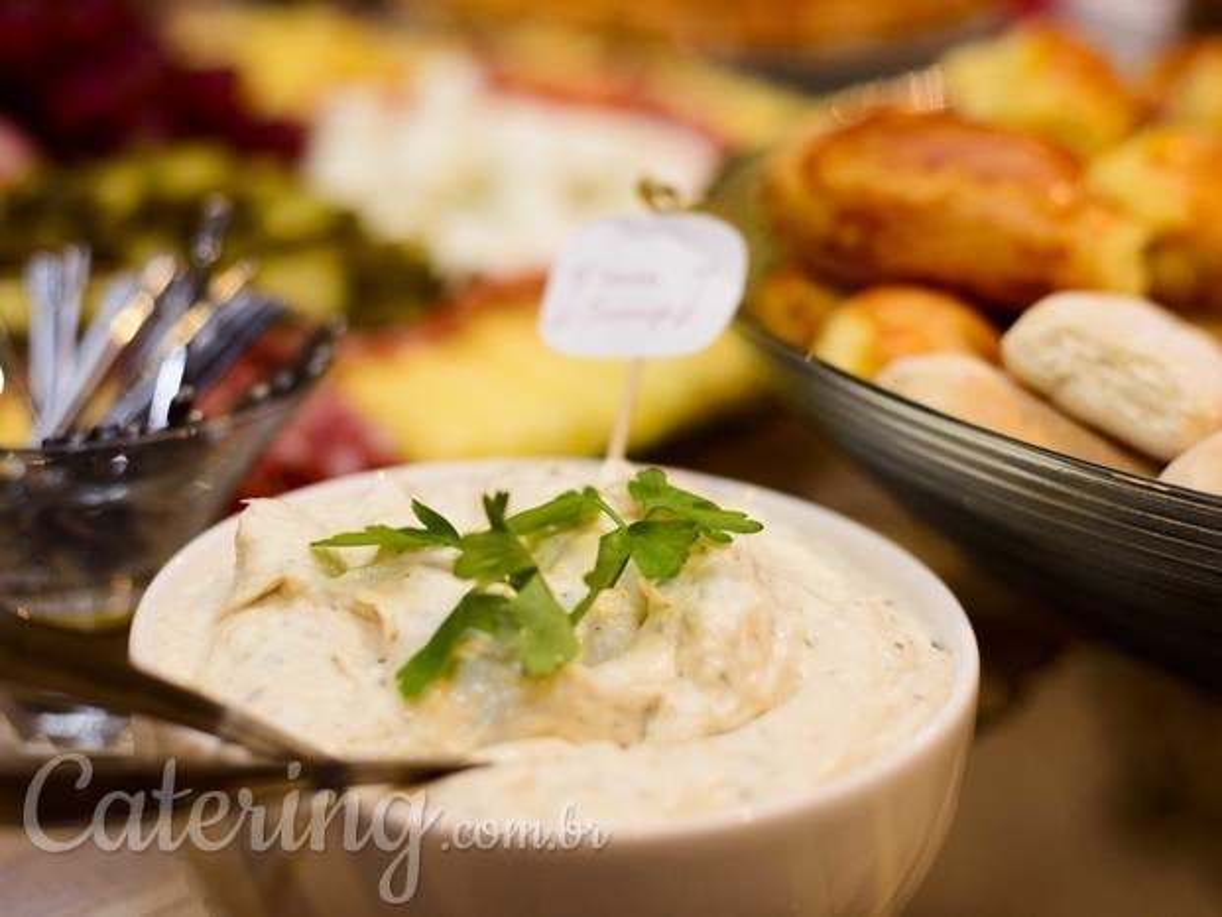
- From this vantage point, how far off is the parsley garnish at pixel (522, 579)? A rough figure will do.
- ~30 centimeters
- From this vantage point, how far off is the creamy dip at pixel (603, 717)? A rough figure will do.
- ~29 centimeters
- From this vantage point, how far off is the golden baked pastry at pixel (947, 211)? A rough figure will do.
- ~39 centimeters
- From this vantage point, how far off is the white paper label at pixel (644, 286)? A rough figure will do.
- ~37 centimeters
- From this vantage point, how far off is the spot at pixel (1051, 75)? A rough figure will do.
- ~45 centimeters
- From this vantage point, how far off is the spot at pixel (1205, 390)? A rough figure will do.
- ~35 centimeters
